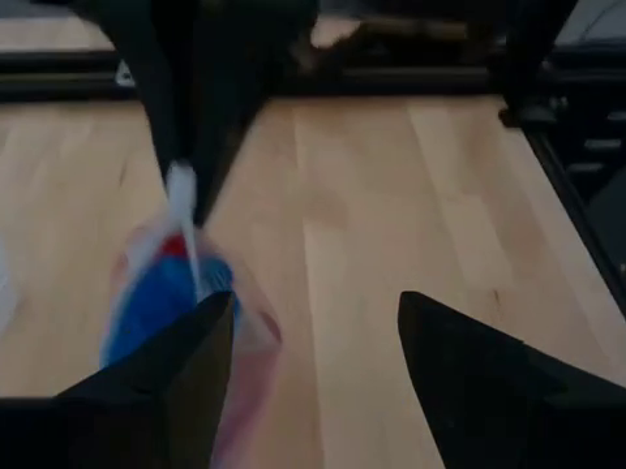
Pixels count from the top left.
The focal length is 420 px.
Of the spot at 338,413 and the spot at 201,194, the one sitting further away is the spot at 338,413.
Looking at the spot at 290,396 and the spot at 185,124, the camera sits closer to the spot at 185,124.
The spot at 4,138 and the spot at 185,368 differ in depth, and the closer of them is the spot at 185,368.
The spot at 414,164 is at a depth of 43.3 cm.
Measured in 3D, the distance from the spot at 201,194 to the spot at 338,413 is 20.8 cm.
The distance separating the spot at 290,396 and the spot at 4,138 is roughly 38.9 cm.
